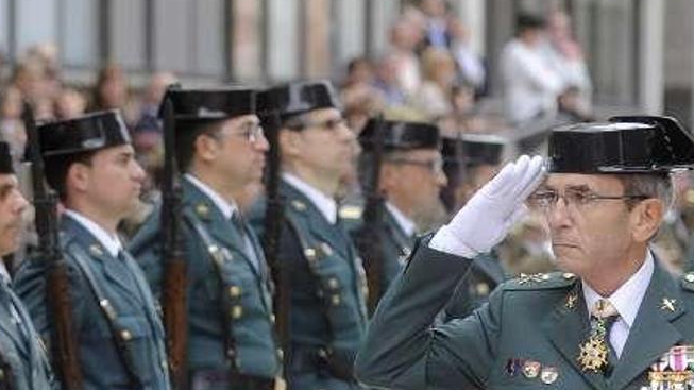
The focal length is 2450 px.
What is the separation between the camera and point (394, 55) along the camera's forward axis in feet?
61.9

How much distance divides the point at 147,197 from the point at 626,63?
22121mm

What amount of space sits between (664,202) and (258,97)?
13.0 ft

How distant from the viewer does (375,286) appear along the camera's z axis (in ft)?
32.7

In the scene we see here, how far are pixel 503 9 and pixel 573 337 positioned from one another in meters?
22.7

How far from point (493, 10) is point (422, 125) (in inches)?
688

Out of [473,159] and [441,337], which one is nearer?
[441,337]

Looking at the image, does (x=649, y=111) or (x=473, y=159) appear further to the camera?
(x=649, y=111)

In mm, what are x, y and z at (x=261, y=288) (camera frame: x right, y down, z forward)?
(-298, 328, 8613)

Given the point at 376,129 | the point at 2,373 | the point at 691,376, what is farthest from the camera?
the point at 376,129

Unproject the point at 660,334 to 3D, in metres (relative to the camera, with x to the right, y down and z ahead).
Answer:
(0.71, 0.32, 5.55)

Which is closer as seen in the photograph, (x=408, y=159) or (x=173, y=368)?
(x=173, y=368)

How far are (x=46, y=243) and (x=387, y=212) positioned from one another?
270 cm

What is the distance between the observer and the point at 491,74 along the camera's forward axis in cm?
2688

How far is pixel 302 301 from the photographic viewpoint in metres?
9.17

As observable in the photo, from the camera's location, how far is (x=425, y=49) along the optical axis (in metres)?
19.8

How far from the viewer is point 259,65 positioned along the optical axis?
21759 mm

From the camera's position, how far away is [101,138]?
26.9 ft

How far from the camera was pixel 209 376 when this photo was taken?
8434 mm

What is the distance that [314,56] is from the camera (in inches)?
899

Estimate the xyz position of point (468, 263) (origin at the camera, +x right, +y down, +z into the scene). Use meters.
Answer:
(0.28, 0.16, 5.64)

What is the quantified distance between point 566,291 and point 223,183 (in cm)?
315

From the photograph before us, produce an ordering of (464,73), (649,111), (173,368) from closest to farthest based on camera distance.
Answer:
1. (173,368)
2. (464,73)
3. (649,111)
